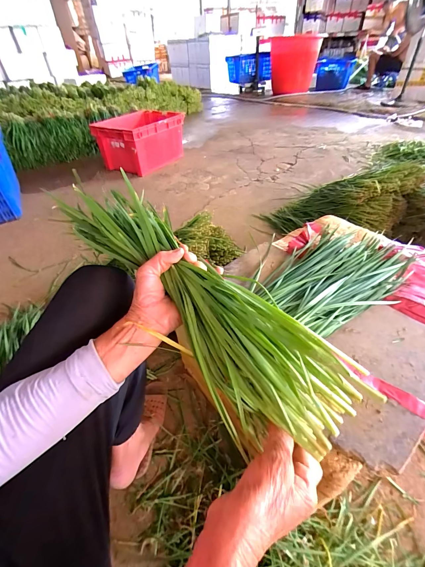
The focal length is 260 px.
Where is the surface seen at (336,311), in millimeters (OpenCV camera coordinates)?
(216, 48, 460)

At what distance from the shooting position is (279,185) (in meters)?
1.701

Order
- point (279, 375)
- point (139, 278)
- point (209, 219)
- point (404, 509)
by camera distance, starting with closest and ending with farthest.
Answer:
point (279, 375) < point (139, 278) < point (404, 509) < point (209, 219)

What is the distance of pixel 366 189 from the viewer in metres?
1.041

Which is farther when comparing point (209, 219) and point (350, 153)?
point (350, 153)

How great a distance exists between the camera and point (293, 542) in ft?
1.575

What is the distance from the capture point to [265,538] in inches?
7.74

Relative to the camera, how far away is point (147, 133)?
1.628 meters

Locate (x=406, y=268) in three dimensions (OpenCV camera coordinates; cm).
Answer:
(40.6, -3.1, 55.2)

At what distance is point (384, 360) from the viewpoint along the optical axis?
0.431 meters

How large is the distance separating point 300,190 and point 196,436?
1.465 meters

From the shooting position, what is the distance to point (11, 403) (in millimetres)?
275

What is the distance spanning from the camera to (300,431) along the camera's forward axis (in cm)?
22.5

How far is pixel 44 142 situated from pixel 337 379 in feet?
8.602

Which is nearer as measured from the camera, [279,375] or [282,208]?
[279,375]

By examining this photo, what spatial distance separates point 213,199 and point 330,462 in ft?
4.677

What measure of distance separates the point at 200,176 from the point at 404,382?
175.8 centimetres

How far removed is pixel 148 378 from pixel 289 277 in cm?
47.9

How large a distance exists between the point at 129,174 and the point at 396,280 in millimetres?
1850

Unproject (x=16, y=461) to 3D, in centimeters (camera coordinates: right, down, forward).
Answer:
(-19.6, 17.7, 26.4)

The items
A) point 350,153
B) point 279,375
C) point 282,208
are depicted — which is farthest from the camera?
point 350,153

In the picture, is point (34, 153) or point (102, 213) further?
point (34, 153)

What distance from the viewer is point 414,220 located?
1.150 meters
